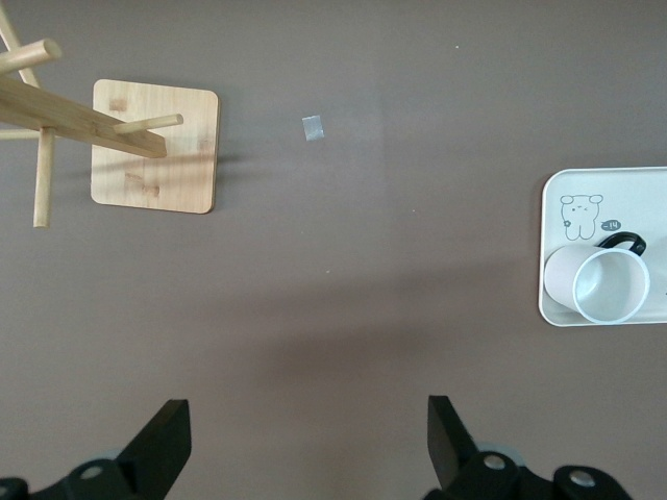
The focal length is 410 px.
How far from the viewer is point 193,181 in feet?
1.741

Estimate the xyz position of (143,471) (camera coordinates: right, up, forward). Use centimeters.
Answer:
(-5.5, -6.2, 11.4)

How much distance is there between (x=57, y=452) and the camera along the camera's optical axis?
58.4cm

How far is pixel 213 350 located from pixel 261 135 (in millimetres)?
304

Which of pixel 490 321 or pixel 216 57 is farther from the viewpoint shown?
pixel 490 321

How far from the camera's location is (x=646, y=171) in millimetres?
548

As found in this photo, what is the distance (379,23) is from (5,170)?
0.530 m

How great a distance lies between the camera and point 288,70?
1.718 ft

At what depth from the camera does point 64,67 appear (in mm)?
518

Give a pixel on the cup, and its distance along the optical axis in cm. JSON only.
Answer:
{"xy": [609, 288], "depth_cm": 55.4}

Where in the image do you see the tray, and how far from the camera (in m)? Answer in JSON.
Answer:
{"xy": [625, 193], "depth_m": 0.552}

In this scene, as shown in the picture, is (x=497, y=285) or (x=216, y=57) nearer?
(x=216, y=57)

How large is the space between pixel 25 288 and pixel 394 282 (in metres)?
0.511

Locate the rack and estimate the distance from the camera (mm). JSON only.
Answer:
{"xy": [154, 160], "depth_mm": 527}

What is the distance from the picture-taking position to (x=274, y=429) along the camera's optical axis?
1.923ft

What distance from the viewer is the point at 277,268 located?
0.556 metres

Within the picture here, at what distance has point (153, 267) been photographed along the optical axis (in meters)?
0.553

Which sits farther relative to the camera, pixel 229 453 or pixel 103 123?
pixel 229 453

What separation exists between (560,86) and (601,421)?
0.485 m

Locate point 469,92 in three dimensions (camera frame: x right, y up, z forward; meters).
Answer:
(0.176, 0.215, 0.531)
